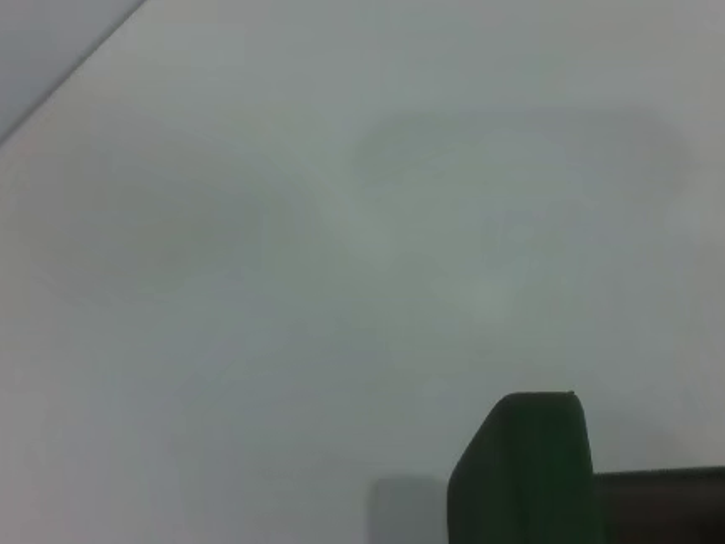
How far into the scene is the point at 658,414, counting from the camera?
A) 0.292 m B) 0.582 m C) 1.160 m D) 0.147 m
A
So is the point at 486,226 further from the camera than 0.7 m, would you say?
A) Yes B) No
B
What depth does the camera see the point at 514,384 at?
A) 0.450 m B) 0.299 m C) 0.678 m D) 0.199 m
B
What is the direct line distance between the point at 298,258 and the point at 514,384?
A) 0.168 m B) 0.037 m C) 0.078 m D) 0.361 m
C
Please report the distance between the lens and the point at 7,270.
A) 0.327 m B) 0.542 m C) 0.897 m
A
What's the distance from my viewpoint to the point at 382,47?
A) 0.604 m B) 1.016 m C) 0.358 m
C
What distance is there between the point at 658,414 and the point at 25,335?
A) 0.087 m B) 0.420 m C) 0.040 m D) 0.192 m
D
